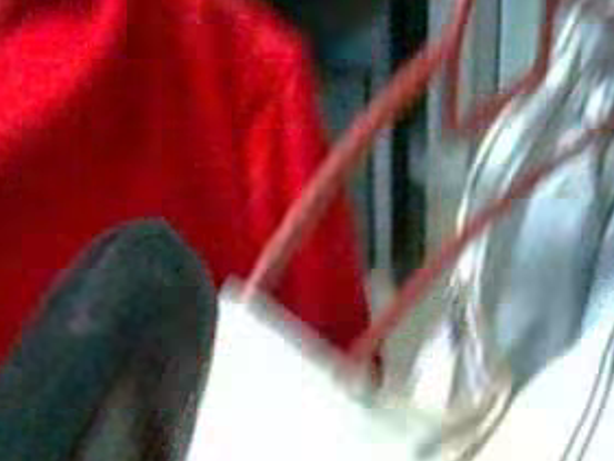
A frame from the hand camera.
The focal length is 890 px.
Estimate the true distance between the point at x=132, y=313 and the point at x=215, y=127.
240 mm

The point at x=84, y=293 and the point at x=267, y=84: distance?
256 mm

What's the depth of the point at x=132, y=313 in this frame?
82 mm

